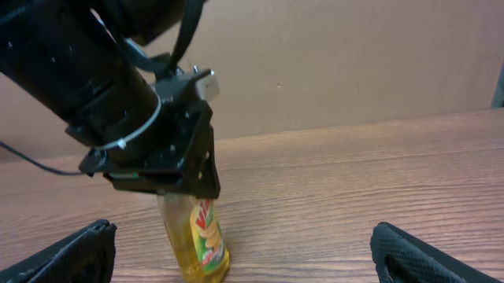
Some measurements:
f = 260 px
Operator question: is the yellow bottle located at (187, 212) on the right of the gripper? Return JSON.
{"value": false}
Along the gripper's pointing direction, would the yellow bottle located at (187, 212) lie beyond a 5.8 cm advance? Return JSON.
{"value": true}
